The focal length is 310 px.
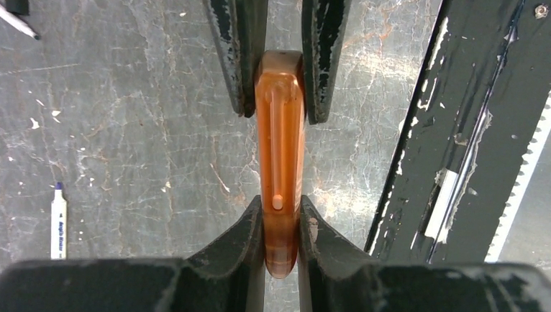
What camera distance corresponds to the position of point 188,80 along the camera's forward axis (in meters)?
0.297

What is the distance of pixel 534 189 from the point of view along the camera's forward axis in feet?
0.952

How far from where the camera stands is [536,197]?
11.46 inches

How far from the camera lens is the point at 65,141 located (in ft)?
1.033

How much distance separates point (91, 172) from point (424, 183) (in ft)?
1.091

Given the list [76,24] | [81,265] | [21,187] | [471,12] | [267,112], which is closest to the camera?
[81,265]

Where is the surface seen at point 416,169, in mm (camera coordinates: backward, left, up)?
(-297, -138, -13)

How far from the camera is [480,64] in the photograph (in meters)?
0.278

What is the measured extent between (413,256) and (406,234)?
0.025m

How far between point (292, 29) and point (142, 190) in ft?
0.703

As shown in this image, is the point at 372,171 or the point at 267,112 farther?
the point at 372,171

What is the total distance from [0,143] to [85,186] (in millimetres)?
94

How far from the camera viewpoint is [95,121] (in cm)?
30.9

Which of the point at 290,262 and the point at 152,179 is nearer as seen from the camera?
the point at 290,262

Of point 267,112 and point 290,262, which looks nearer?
point 267,112

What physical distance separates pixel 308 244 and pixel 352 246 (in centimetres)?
1.2

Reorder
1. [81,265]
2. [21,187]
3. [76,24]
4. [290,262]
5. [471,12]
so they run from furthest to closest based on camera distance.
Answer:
[21,187] > [76,24] > [471,12] > [290,262] > [81,265]

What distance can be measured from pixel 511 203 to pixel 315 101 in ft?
1.032

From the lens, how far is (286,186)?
95 mm

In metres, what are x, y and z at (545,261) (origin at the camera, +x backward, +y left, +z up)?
(-0.300, -0.274, -0.107)

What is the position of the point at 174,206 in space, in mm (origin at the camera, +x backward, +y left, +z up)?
(-319, 103, -52)

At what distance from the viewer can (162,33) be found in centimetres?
29.2

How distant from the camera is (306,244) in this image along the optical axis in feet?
0.286
